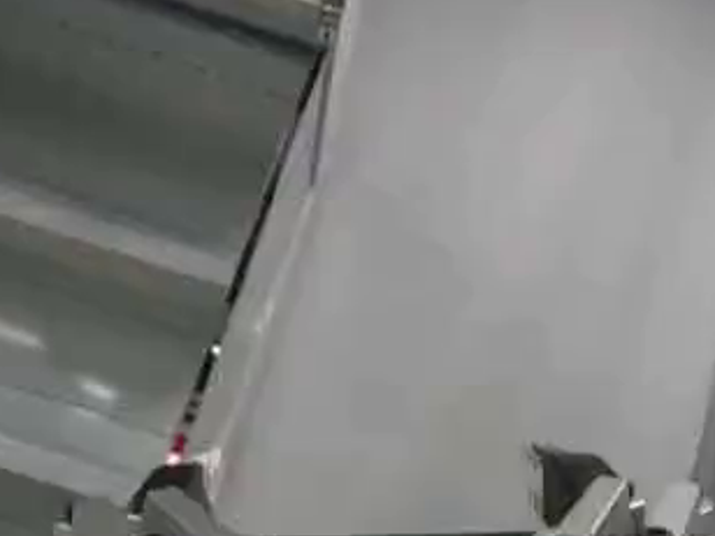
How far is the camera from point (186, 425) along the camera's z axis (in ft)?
3.08

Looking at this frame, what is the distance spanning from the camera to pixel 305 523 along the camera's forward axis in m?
1.53

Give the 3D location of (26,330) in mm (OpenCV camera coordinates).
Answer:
(-605, 115, 1379)

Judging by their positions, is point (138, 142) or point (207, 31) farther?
point (138, 142)

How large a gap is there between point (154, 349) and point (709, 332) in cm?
127.8

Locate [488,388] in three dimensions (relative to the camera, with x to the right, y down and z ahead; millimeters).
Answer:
(290, 267, 1671)

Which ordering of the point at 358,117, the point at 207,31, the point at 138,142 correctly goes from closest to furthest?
the point at 207,31
the point at 138,142
the point at 358,117

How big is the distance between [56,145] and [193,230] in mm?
317

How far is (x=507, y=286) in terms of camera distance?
5.702 feet

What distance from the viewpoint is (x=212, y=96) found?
1331mm

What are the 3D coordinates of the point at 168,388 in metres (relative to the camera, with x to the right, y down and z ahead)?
(-0.345, 0.220, 1.376)

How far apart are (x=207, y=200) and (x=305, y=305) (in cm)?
31.8

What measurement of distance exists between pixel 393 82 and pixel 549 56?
41.1 cm

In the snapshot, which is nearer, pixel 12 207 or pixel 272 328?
pixel 12 207

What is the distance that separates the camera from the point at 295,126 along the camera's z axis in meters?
1.04

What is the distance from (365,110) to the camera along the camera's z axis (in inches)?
70.14

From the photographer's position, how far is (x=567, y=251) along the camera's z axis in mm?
1786

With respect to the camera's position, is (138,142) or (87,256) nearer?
(87,256)

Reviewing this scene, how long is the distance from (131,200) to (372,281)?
0.54 metres

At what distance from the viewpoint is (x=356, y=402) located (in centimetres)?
160.3

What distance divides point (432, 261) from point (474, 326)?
0.17 metres

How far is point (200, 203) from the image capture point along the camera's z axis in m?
1.48

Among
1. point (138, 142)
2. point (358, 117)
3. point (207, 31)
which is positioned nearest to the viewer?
point (207, 31)
